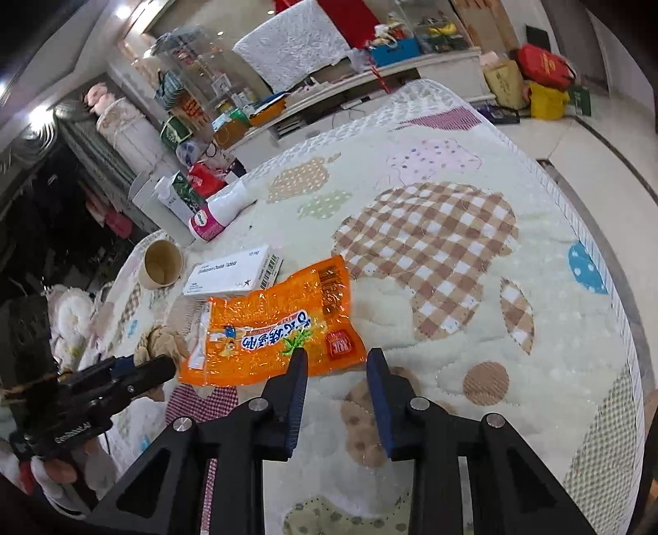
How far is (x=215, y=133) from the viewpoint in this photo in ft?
4.926

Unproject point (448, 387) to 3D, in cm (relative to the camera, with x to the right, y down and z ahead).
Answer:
(5.2, 4.2, 9.9)

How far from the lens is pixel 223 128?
4.781 feet

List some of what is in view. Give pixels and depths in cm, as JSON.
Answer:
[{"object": "orange snack wrapper", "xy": [272, 329], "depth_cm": 15.6}]

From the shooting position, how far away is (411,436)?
64 millimetres

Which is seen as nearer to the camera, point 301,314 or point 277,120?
point 301,314

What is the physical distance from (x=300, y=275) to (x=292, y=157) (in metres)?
0.338

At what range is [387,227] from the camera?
17.6cm

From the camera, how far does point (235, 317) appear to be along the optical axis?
173 mm

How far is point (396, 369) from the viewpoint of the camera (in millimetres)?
117

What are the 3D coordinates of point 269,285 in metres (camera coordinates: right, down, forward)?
(-0.048, -0.006, 0.196)

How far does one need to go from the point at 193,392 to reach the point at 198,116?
2.512 meters

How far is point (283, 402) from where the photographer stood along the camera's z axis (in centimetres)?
8.0

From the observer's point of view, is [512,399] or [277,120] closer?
[512,399]

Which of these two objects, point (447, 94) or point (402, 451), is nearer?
point (402, 451)

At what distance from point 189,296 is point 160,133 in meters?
2.647

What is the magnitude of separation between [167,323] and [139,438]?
0.157m

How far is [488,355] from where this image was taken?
97 mm
